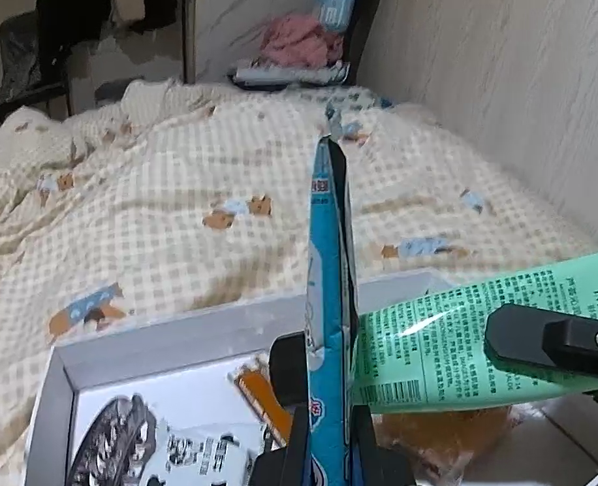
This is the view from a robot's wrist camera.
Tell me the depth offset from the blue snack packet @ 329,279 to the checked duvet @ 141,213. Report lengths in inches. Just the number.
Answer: 12.0
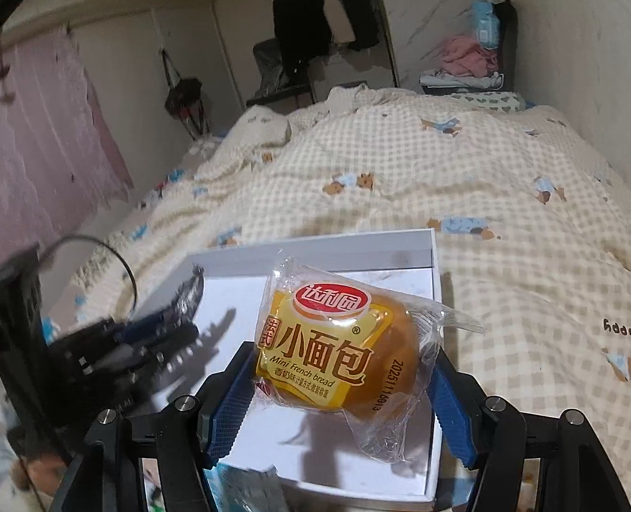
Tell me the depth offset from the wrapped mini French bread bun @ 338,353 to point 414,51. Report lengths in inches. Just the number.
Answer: 55.9
